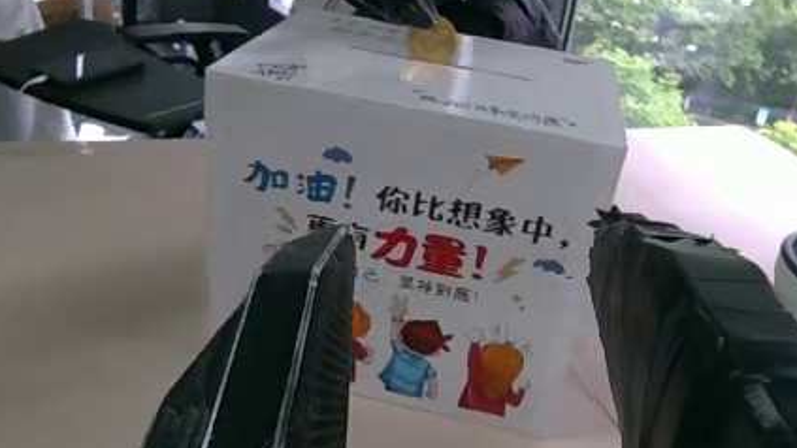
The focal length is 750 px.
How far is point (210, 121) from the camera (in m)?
0.307
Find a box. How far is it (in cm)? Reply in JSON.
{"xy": [413, 232], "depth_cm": 30.1}
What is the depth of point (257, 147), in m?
0.305
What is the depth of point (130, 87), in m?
0.815
